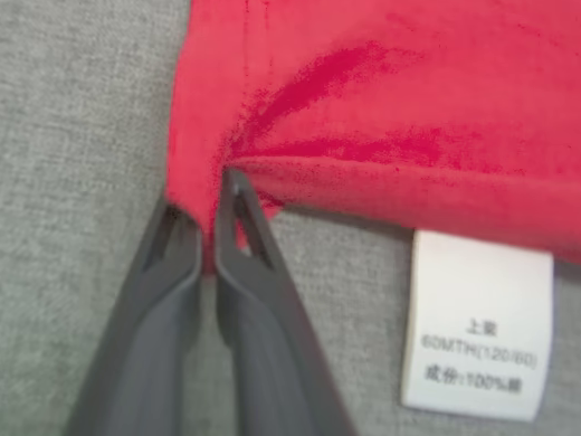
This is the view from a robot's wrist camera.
From the image, the width of the white rectangular care label is estimated at 2.8 centimeters.
The distance between the camera and the white rectangular care label comes out to 9.9 centimeters.
